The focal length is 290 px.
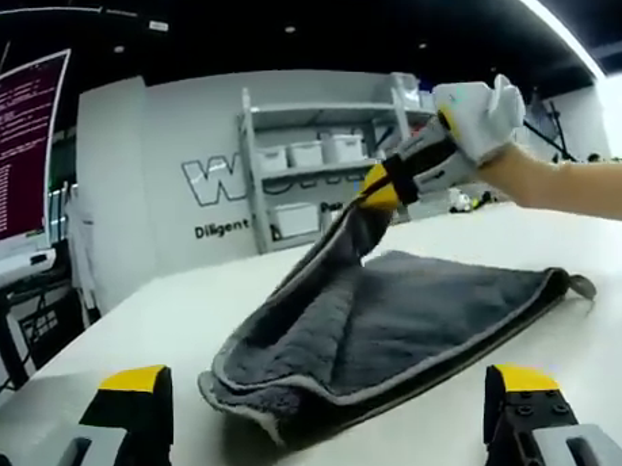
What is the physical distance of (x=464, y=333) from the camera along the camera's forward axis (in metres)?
0.172

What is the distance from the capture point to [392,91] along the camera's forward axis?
263.5 centimetres

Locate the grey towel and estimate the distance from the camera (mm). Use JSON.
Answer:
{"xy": [396, 313], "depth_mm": 238}

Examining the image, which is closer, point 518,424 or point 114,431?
point 518,424

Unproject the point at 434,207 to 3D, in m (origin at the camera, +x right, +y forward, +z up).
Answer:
(1.092, 2.386, 0.231)

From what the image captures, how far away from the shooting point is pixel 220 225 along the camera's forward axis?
2701mm

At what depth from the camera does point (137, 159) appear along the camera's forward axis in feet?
7.374

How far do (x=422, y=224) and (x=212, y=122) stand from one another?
241.8 centimetres

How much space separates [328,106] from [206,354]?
2.555m

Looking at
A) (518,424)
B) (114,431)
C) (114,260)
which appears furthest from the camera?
(114,260)

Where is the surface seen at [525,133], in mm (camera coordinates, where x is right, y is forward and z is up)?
(3823, 3900, 1865)

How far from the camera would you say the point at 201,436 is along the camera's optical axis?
129mm

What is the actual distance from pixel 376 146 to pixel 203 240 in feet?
7.248

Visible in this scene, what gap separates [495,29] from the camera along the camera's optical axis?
7.609ft

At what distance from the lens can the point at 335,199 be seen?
3.107 m

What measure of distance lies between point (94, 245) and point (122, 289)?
0.482 meters

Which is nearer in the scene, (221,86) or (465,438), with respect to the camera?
(465,438)

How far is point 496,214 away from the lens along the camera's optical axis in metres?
0.922
